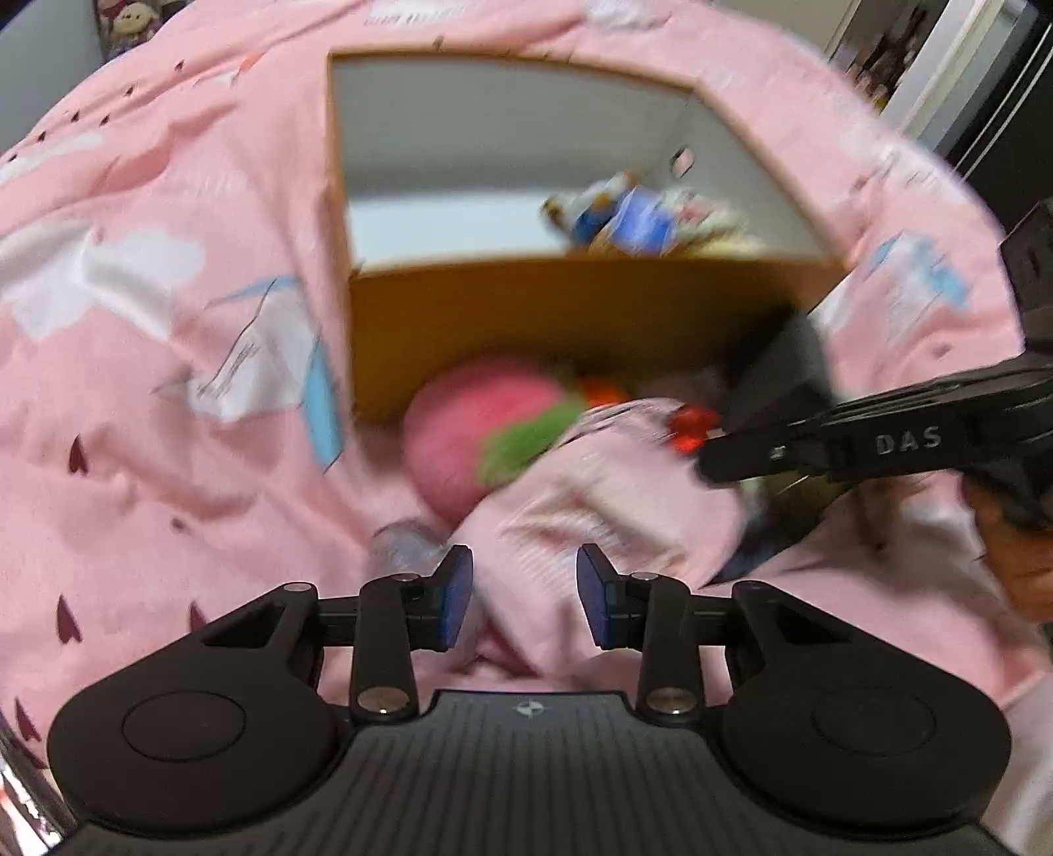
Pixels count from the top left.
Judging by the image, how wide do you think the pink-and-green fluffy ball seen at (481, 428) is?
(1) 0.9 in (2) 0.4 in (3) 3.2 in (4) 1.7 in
(3) 3.2 in
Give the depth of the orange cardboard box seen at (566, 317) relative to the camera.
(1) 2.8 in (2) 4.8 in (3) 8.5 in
(3) 8.5 in
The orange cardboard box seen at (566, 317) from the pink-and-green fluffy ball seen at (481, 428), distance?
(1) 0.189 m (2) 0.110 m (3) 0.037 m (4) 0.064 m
(4) 0.064 m
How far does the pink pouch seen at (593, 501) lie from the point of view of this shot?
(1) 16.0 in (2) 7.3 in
(2) 7.3 in
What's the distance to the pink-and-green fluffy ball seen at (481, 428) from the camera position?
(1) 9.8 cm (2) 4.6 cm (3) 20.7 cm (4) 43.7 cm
(3) 20.7 cm
